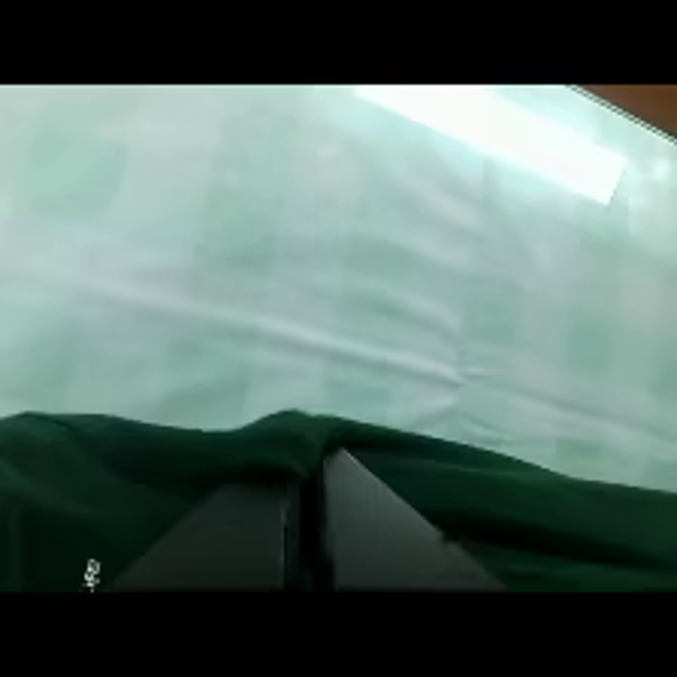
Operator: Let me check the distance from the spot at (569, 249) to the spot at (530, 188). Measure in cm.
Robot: about 4.3 cm
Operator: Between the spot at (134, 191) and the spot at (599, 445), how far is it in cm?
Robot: about 29.7 cm
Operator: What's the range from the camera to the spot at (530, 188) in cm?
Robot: about 41.7 cm
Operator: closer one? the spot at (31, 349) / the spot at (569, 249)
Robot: the spot at (31, 349)
